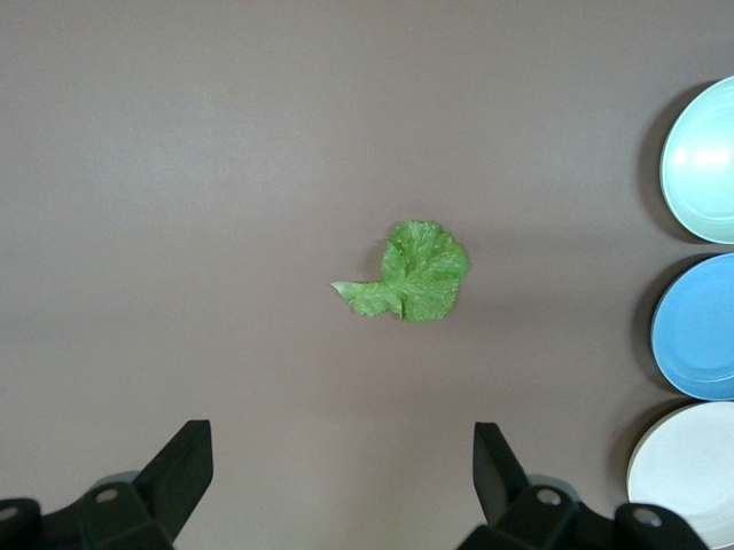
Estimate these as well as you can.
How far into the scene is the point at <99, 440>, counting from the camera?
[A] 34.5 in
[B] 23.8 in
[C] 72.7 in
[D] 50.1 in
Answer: B
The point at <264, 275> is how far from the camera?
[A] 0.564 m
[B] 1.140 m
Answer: A
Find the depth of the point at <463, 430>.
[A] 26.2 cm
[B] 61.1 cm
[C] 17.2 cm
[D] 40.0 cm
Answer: B
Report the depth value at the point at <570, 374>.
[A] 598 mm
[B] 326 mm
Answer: A
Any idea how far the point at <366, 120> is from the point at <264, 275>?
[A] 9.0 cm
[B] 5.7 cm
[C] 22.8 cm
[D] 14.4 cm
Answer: C
